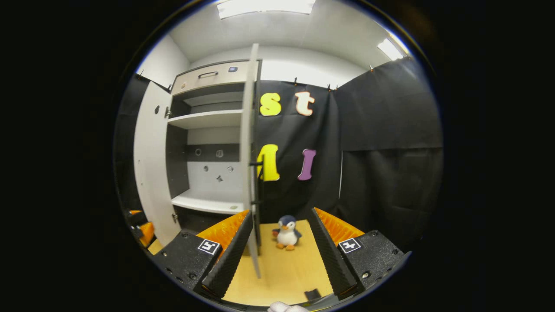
Q1. Is the gap between the camera and point (278, 188) smaller than 82 inches? Reply YES or NO.
A1. YES

Q2. Taking point (177, 170) as the reference, how far behind it is point (323, 180) in depth, in inches?
A2. approx. 21.1 inches

Q3. Depth estimate for point (166, 185), please. Measure in inches.
A3. approx. 21.0 inches

Q4. Distance of point (185, 106) from the lens, in inches?
A4. approx. 25.4 inches

Q5. I want the one farther from the camera, point (163, 144) or point (341, 212).
A5. point (341, 212)

